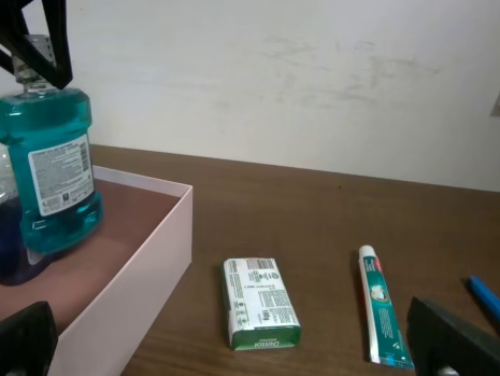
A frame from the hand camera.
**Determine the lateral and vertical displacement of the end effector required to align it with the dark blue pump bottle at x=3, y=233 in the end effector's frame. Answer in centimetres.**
left: 19.3 centimetres and down: 8.7 centimetres

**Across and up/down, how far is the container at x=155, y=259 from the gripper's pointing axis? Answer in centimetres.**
left: 5.5 centimetres and down: 9.3 centimetres

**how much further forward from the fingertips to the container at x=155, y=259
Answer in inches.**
6.3 inches

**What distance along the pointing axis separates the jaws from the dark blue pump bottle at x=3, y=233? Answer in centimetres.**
18.7 centimetres

